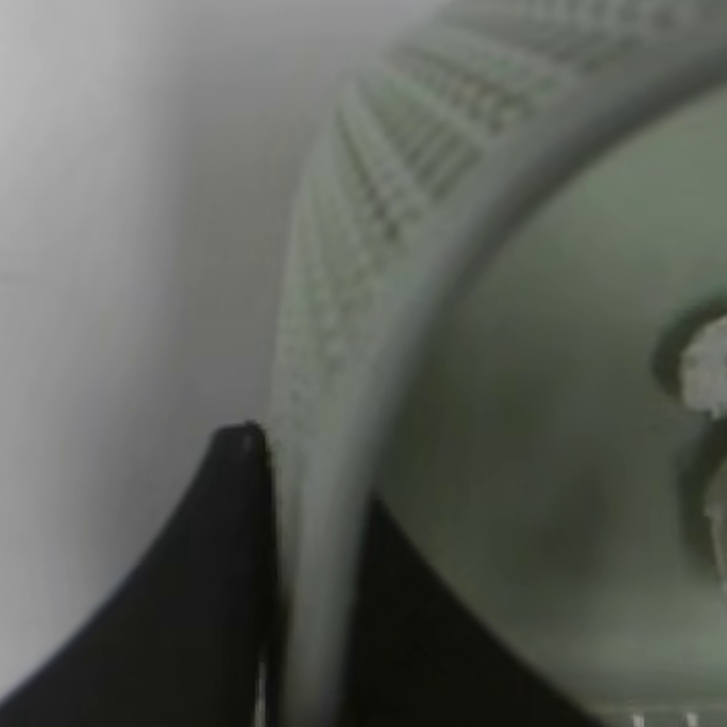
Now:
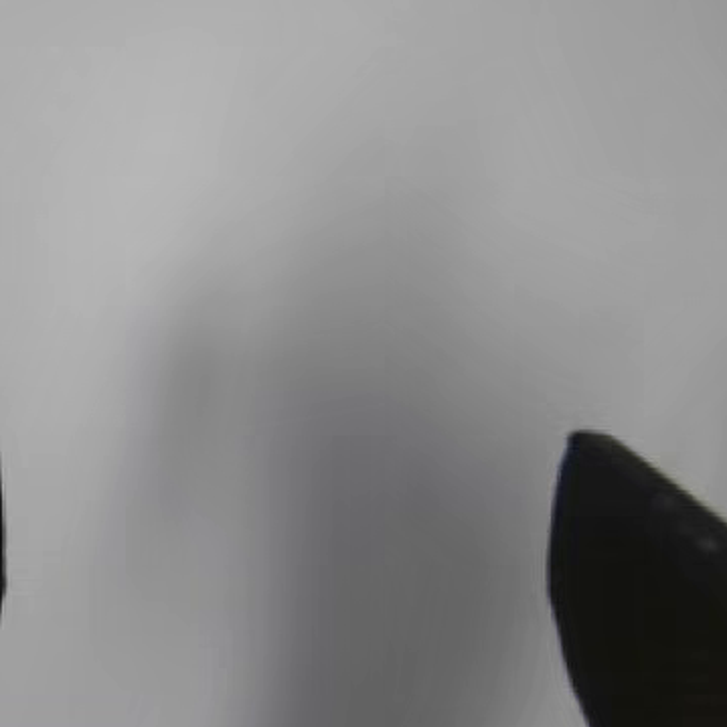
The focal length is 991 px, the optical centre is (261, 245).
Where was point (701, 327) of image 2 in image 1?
out of view
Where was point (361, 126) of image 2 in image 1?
out of view
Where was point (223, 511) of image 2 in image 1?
out of view
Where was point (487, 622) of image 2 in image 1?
out of view
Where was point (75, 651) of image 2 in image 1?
out of view
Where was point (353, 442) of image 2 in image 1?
out of view
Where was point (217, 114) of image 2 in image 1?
out of view
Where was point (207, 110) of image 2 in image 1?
out of view
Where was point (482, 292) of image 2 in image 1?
out of view
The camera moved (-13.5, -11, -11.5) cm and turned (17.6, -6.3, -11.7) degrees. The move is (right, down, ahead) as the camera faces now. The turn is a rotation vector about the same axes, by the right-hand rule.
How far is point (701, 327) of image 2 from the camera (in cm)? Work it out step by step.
Match in image 1: out of view, so can't triangulate
Estimated depth ≈ 31.0 cm
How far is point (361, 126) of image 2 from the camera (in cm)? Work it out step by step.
Match in image 1: out of view, so can't triangulate
Estimated depth ≈ 32.0 cm
